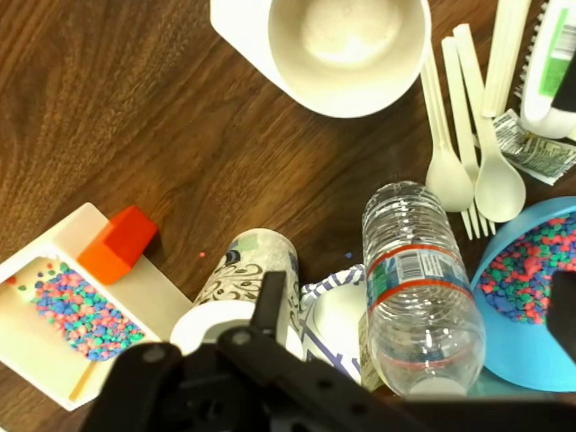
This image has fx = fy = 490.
Q: Which lies at the greater depth: pixel <140, 303> or pixel <355, 397>? Tell me briefly.
A: Pixel <140, 303>, by depth.
Q: Estimate depth: pixel <353, 393>. Tell me briefly.
A: Approximately 8.6 cm.
Q: Is pixel <264, 211> nearer than 90 cm to the camera or not? Reply YES or NO.
A: YES
Q: what is distance of pixel <411, 96> to the camera
Answer in a sentence.
A: Its depth is about 34.9 cm.
